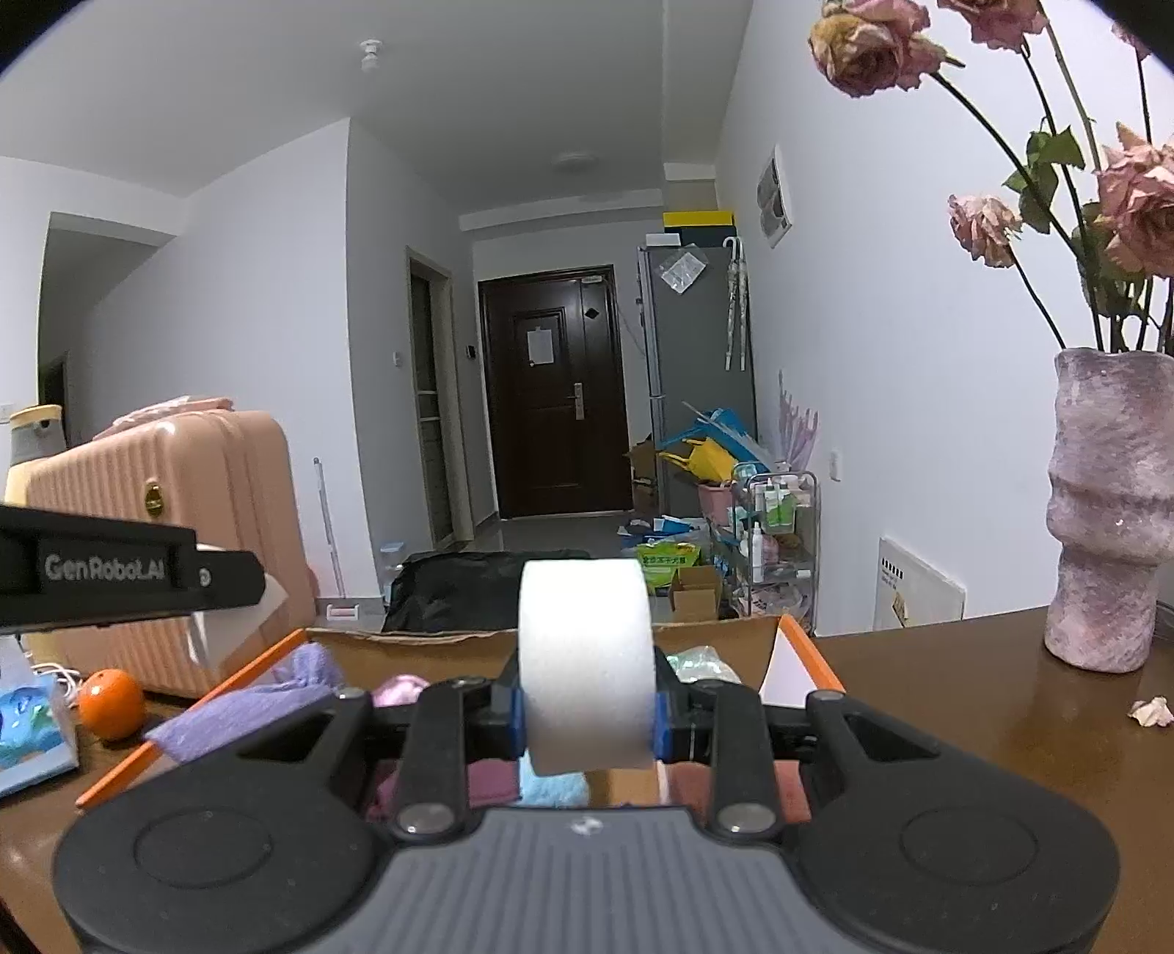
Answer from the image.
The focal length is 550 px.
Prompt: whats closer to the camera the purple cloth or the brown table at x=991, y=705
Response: The purple cloth

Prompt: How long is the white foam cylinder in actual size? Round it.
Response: 0.05 meters

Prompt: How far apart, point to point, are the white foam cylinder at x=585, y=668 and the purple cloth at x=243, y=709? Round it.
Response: 0.18 meters

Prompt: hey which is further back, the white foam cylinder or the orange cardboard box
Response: The orange cardboard box

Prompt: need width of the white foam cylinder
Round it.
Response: 0.03 meters

